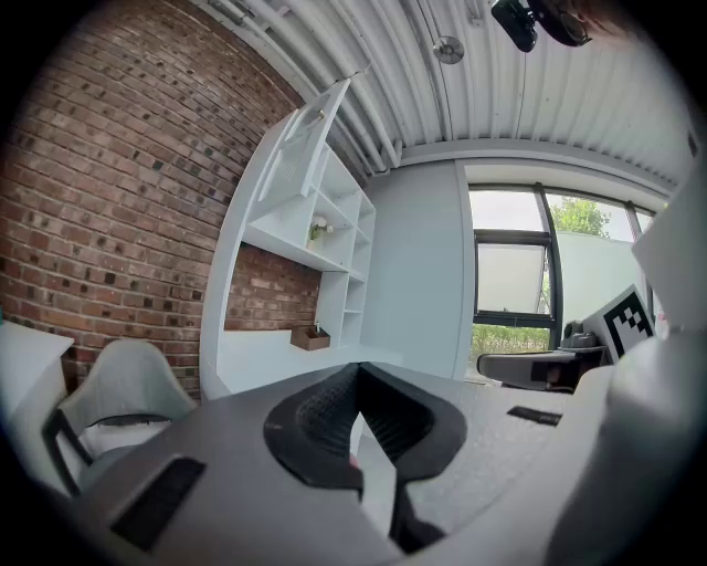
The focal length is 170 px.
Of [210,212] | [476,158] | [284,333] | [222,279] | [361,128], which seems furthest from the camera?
[476,158]

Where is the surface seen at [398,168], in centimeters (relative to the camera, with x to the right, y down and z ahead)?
(53.1, -137.8, 178.4)

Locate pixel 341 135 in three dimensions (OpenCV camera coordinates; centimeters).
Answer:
(-12.5, -141.6, 131.5)

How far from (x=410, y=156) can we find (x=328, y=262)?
5.510ft

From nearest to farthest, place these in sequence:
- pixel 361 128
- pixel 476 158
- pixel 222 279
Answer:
pixel 222 279 < pixel 361 128 < pixel 476 158

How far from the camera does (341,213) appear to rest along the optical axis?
3.229ft

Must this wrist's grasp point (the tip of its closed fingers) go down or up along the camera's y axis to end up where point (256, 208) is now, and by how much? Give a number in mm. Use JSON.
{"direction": "up", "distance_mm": 283}

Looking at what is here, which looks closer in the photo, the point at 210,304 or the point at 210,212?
the point at 210,304

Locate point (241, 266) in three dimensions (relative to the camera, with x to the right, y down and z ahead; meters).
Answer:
(-0.577, -0.072, 0.754)

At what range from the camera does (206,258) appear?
23.58 inches

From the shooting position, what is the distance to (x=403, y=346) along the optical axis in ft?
4.43

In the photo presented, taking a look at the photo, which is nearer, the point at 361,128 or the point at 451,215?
the point at 361,128

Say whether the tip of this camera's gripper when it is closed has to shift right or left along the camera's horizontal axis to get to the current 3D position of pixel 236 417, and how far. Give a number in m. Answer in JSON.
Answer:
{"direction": "left", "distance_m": 0.051}

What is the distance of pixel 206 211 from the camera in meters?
0.57

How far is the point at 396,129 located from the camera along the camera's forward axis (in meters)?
1.45

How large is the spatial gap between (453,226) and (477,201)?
27.25 inches

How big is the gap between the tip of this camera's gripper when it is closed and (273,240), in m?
0.68

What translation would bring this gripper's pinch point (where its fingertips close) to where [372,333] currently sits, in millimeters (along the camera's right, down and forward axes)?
(159, 433, 1392)

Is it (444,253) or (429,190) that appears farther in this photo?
(429,190)

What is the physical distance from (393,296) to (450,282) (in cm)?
50.7

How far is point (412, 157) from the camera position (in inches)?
62.14

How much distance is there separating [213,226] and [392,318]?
4.675 ft

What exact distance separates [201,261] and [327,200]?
0.69m

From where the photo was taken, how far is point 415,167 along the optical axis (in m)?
1.67

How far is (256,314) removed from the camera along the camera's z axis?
842 mm

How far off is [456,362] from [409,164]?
2.09 meters

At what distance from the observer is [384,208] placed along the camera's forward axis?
5.716 feet
